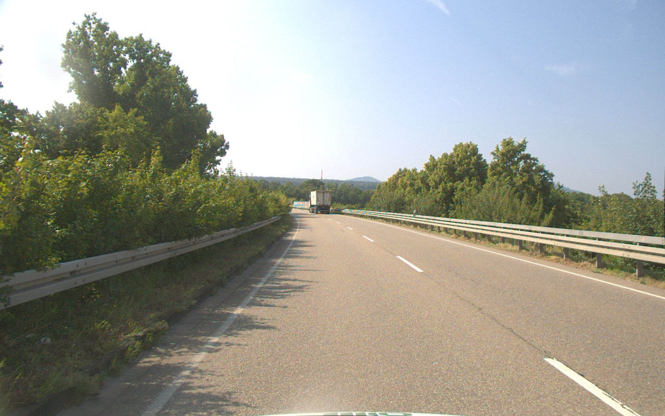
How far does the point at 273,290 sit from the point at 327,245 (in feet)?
36.7

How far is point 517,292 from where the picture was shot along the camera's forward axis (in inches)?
394

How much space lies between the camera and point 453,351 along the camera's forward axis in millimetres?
5989

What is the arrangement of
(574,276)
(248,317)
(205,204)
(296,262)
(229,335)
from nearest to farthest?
(229,335), (248,317), (205,204), (574,276), (296,262)

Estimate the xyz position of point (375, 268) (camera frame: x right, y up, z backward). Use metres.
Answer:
(0.95, -1.51, -13.95)

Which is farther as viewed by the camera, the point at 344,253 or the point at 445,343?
the point at 344,253

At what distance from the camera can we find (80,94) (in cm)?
7645

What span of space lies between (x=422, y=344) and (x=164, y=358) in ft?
9.05

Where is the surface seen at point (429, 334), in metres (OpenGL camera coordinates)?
(1.11, -1.49, -6.76)

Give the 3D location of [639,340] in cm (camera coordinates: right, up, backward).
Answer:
(345, -148, -640)

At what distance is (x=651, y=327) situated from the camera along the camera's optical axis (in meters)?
7.19

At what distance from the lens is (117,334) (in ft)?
18.8

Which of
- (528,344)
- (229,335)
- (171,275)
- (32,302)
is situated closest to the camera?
(32,302)

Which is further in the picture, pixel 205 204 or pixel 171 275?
pixel 205 204

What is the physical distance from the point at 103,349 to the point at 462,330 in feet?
13.6

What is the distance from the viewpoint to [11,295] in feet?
14.9

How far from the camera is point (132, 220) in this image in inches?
326

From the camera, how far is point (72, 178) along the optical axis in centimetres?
711

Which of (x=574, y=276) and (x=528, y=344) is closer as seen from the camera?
(x=528, y=344)

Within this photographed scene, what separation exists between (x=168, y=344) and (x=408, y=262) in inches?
384

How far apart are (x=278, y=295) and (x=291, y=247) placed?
11.7m

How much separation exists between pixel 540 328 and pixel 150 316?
489 centimetres

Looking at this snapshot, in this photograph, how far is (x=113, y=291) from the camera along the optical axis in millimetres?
7783
